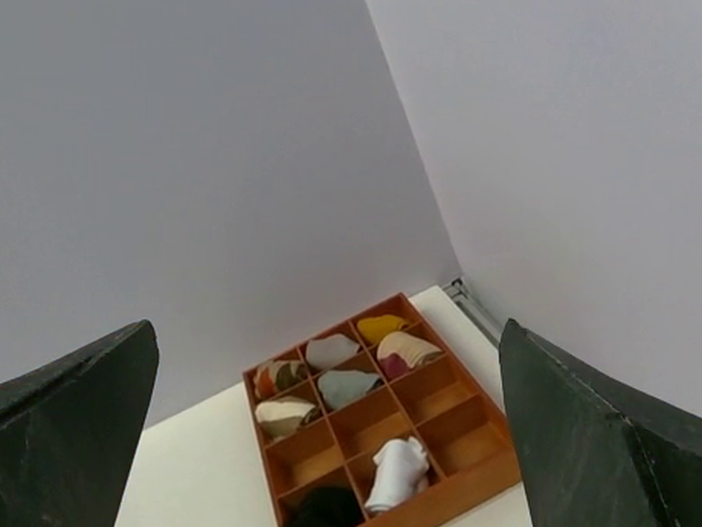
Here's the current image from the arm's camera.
In the actual world, the spot at pixel (161, 8) is how far from the spot at pixel (74, 58)?
Roughly 11.7 cm
i need the depth for the spot at pixel (0, 330)
Roughly 79.5 cm
the depth at the spot at pixel (457, 396)?
Roughly 72.2 cm
Quick one: depth of the spot at pixel (399, 57)?
Roughly 74.5 cm
Work out whether the spot at pixel (392, 110) or the spot at pixel (74, 58) is the more distant one.
The spot at pixel (392, 110)
